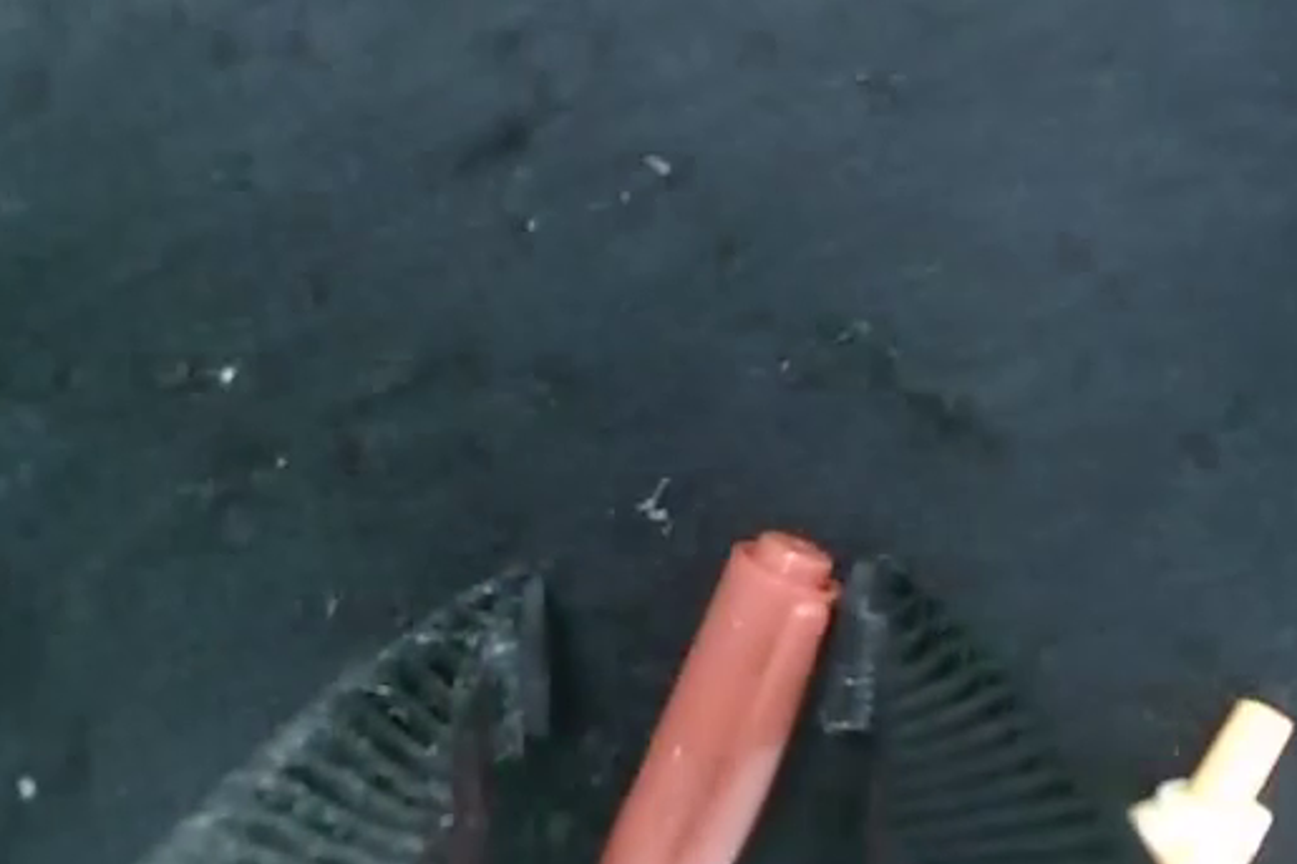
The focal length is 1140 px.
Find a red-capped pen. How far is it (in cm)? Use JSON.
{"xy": [719, 729], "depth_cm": 12.2}
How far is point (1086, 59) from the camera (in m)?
0.109
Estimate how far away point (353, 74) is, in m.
0.110
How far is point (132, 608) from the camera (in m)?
0.126
